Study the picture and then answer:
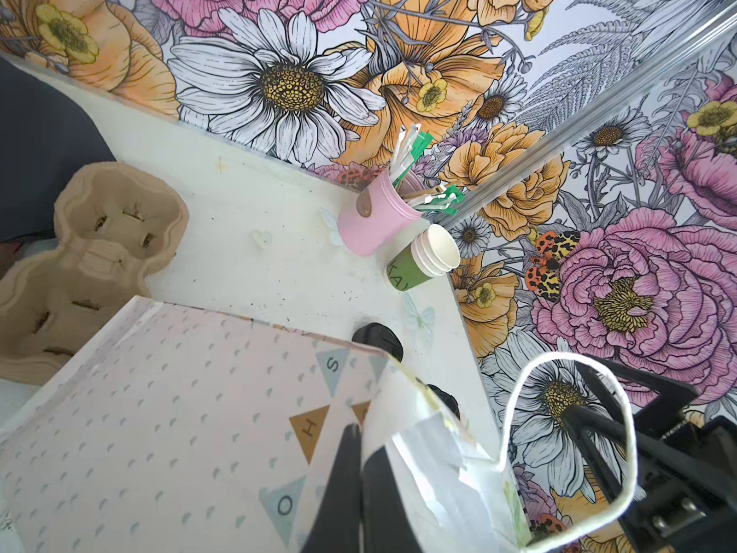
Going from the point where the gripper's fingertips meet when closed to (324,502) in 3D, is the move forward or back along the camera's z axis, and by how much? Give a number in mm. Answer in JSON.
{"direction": "back", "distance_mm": 30}

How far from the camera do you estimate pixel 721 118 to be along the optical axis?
54.7cm

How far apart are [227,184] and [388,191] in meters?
0.266

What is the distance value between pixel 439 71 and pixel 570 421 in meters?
0.532

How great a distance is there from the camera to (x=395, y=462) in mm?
91

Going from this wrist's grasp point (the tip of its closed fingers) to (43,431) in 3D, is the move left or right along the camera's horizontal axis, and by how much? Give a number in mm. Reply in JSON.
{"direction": "left", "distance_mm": 200}

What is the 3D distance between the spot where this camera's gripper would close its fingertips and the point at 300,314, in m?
0.406

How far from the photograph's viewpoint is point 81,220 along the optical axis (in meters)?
0.306

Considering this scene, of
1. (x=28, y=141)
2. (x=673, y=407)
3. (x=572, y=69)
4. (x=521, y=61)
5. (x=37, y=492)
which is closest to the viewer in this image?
(x=37, y=492)

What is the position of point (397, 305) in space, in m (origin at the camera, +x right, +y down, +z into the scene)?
(0.060, 0.056, 0.651)

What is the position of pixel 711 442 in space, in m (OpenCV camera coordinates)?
(0.231, 0.104, 0.217)

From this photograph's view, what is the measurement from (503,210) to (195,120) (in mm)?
730

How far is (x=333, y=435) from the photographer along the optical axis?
114mm

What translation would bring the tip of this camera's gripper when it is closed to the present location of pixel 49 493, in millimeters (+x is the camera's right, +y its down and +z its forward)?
(-166, 60, 69)

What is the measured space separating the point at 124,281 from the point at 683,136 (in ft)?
2.977

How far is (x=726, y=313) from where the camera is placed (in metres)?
0.525

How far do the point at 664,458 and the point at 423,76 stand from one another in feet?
1.831

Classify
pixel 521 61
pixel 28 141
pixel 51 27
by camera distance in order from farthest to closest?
pixel 521 61 → pixel 51 27 → pixel 28 141

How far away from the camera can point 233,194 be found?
0.498m

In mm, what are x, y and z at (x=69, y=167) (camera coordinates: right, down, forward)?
(-311, -107, 313)

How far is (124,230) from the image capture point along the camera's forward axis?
0.348 metres

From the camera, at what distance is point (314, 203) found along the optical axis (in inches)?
24.17

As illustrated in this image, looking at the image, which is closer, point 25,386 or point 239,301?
point 25,386

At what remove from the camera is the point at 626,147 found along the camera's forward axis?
64.4 cm

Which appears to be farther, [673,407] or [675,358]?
[675,358]

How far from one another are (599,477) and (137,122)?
0.636m

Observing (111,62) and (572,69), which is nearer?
(111,62)
